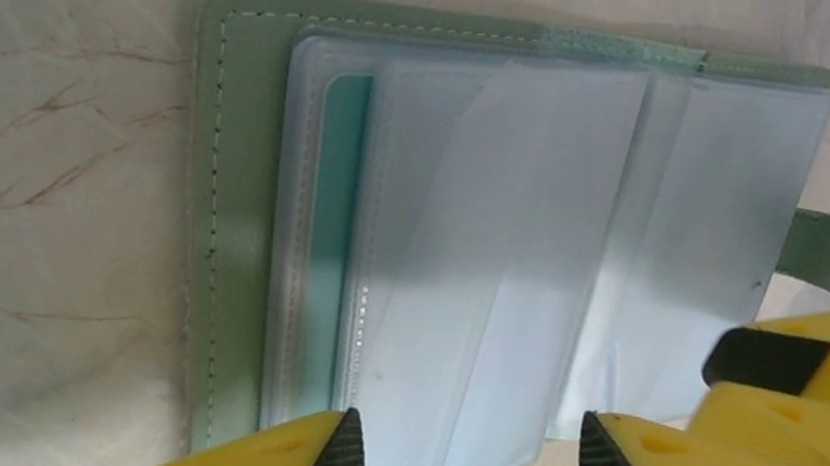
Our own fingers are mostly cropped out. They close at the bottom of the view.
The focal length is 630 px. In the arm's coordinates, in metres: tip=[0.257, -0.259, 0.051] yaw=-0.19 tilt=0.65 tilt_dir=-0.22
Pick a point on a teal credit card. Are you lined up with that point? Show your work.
Teal credit card: at (345, 240)
Spot straight below the gripper: (398, 369)
Gap right in the image ~ -0.006 m
Gap up in the image ~ 0.026 m
Image right, in the arm's axes = (cos(yaw), sin(yaw)) = (cos(-0.19), sin(-0.19)) = (0.982, -0.189)
Image up, in the arm's axes = (-sin(yaw), cos(yaw)) = (0.189, 0.982)
Move = gap right * image right + gap up * image up = -0.006 * (0.982, -0.189) + 0.026 * (0.189, 0.982) = (-0.001, 0.027) m
Target = tip + move = (0.257, -0.259) + (-0.001, 0.027) = (0.256, -0.232) m
Distance to move = sqrt((-0.001)**2 + 0.027**2) = 0.027 m
Lined up (within 0.02 m)? 0.027 >= 0.02, so no
